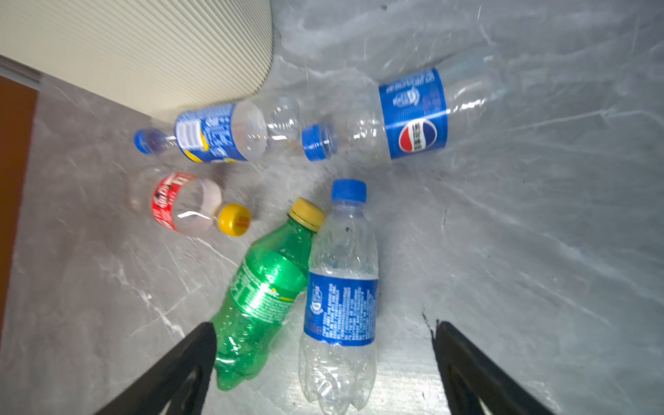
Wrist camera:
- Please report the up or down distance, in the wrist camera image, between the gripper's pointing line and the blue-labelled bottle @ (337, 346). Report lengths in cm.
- Moving 6.7 centimetres down aligns it.
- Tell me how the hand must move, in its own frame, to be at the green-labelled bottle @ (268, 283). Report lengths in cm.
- The gripper should go 4.1 centimetres left, 4.7 centimetres down and 7.4 centimetres forward.
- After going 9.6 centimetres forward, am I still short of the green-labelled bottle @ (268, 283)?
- No
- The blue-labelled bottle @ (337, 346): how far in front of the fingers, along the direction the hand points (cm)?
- About 3.8 centimetres.
